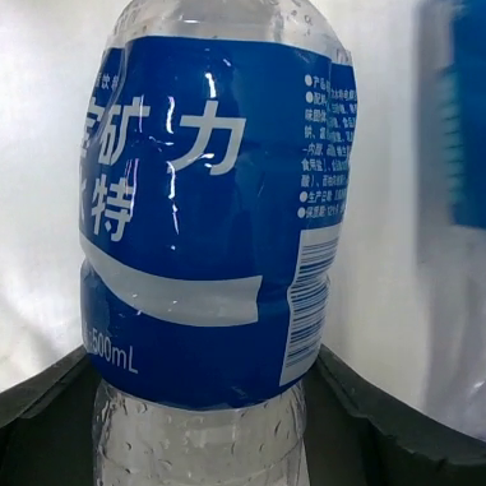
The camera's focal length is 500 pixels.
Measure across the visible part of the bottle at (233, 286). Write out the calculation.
Actual size ~ 5.3 cm
Edge pixels: (82, 283), (327, 288)
Size in the image = sqrt((327 - 82)**2 + (288 - 283)**2) = 245 px
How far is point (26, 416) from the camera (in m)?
0.085
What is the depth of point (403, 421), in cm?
8.3
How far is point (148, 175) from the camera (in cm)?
9.1
